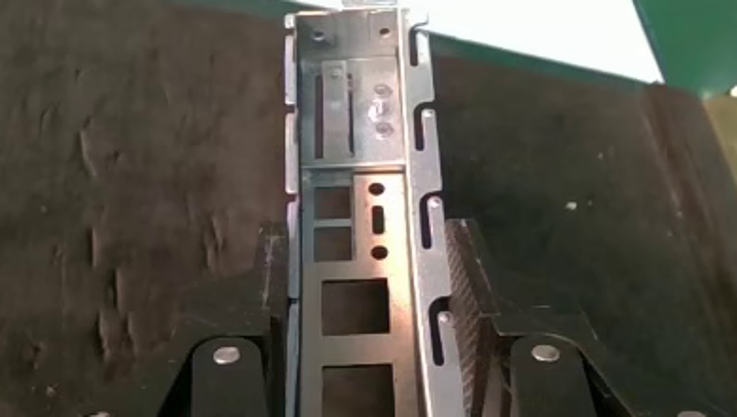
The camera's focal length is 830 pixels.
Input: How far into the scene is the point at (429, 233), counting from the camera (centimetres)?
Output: 17.0 cm or so.
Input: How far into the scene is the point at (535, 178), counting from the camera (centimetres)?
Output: 26.0 cm or so.
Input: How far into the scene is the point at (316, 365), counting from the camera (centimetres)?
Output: 15.4 cm or so.
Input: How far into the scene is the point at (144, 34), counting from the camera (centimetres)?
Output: 22.1 cm or so.
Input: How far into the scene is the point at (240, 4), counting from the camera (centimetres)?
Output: 24.6 cm or so.
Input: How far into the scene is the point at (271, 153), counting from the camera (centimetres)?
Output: 22.2 cm or so.
